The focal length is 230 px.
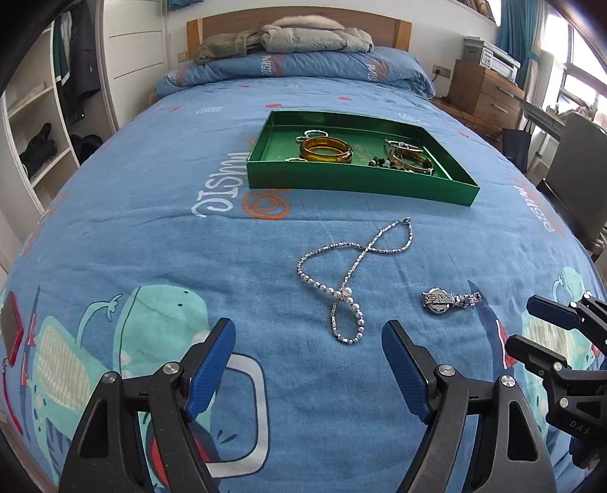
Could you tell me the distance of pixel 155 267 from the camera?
0.190m

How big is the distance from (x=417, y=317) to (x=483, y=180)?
0.349 m

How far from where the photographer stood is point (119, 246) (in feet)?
0.681

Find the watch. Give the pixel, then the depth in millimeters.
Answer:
[448,300], 167 millimeters

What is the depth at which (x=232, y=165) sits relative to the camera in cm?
30.0

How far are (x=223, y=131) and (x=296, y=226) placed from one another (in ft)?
0.996

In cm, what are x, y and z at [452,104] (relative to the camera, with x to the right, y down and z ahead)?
(115.2, -113.3, 130.1)

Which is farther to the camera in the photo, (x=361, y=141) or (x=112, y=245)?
(x=361, y=141)

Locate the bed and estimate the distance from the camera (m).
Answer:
(151, 197), 0.261 m

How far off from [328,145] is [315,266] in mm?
218

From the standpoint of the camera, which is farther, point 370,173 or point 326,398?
point 370,173

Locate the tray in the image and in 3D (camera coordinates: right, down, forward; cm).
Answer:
(352, 182), at (5.5, -7.3, 25.4)

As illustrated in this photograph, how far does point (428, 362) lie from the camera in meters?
0.074

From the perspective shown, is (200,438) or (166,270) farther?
(166,270)

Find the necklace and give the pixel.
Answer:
[349,273]

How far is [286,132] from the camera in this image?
38.2 centimetres

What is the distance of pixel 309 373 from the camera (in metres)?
0.142

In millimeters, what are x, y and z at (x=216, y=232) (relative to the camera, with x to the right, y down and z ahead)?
(-85, -14, 217)

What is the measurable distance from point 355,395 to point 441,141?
55.3 centimetres

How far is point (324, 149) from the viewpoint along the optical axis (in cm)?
32.4

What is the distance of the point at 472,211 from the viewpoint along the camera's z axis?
25.8 centimetres
